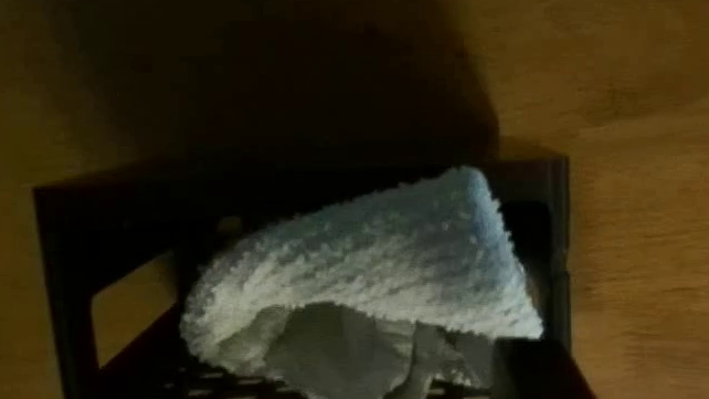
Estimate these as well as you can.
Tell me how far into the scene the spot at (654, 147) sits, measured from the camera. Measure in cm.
32.4
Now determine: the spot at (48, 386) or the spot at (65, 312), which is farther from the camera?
spot at (48, 386)
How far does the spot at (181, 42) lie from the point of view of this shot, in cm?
33.1
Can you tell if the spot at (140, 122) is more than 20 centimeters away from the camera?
yes
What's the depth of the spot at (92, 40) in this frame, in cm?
33.3
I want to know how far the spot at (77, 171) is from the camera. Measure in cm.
34.0
